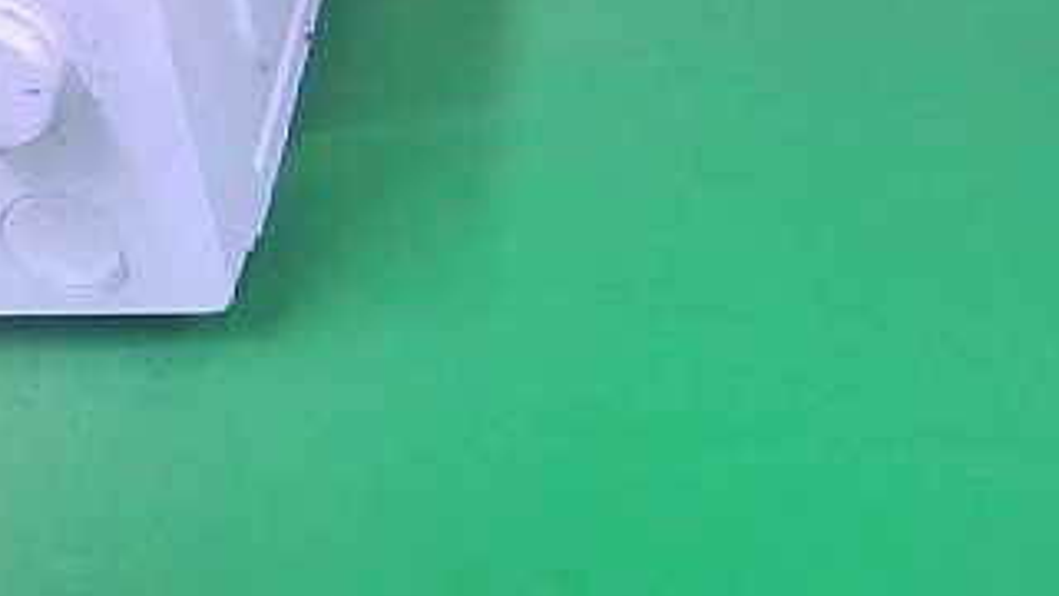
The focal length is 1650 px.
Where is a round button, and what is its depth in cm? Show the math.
Position in the image: (57, 236)
Edge pixels: (1, 241), (120, 241)
Apparent size = 120 - 1 = 119 px
Real size: about 3.5 cm
Distance = focal length * real size / apparent size = 1650 * 3.5 / 119 = 48.5 cm
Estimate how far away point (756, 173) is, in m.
0.595
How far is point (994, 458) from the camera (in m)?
0.502
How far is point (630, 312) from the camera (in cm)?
54.5
